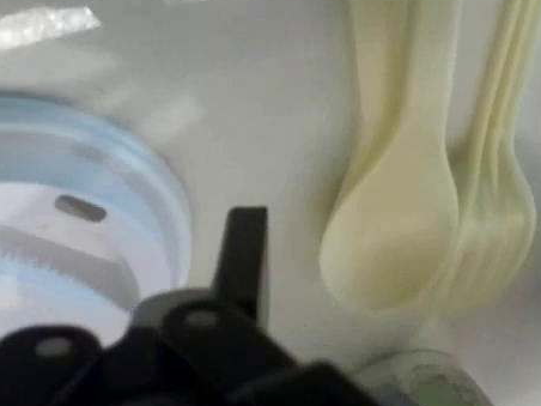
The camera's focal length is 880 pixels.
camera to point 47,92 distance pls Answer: 7.1 in
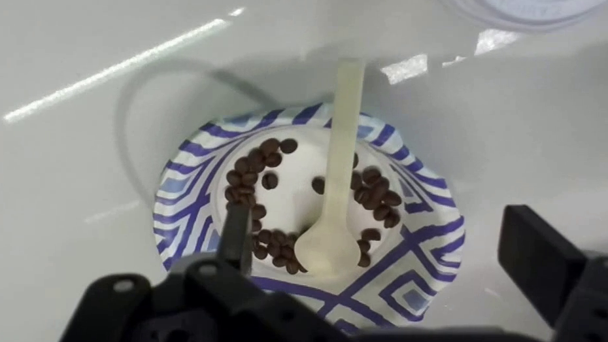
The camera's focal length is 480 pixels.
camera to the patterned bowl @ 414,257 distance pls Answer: 10.1 in
